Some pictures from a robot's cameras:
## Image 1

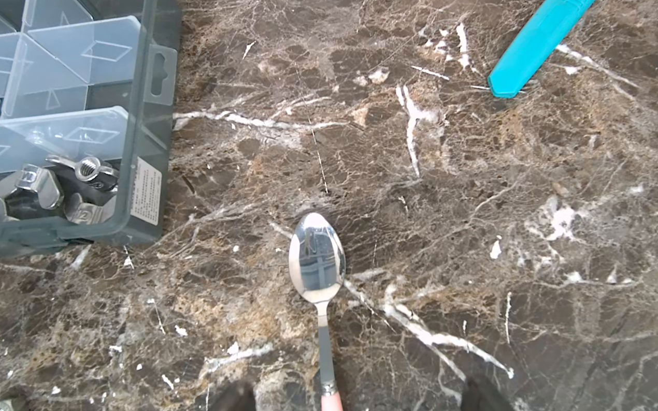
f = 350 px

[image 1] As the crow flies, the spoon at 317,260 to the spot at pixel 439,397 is 10.1 centimetres.
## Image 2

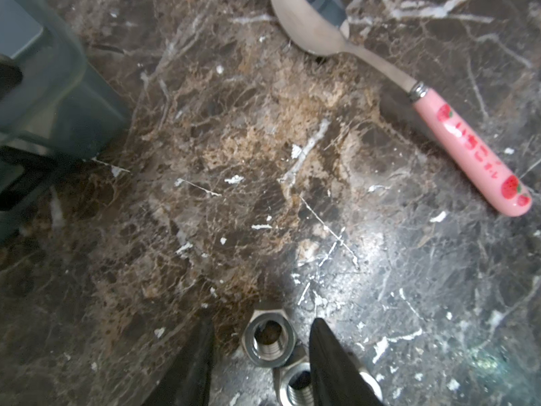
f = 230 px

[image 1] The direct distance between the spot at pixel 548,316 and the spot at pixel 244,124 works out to 23.9 centimetres.
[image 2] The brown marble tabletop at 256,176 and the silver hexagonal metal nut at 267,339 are 7.8 centimetres apart.
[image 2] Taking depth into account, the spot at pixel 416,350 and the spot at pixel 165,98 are 18.2 centimetres apart.
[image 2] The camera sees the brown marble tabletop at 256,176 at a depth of 12.0 centimetres.
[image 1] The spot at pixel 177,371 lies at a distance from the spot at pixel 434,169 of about 20.4 centimetres.
